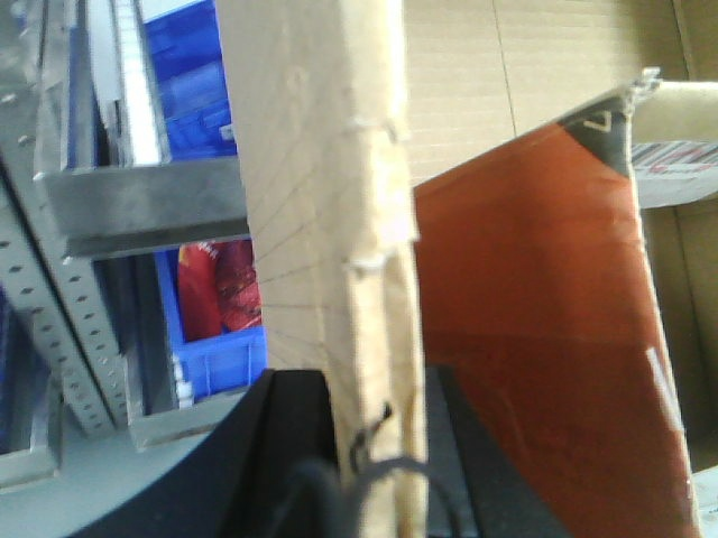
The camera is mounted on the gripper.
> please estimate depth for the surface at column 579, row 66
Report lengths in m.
About 0.337 metres.
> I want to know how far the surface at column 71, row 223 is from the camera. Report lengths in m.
About 0.461 metres.
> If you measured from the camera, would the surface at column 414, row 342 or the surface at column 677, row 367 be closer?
The surface at column 414, row 342.
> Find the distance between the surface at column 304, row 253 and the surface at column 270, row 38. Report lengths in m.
About 0.045 metres.
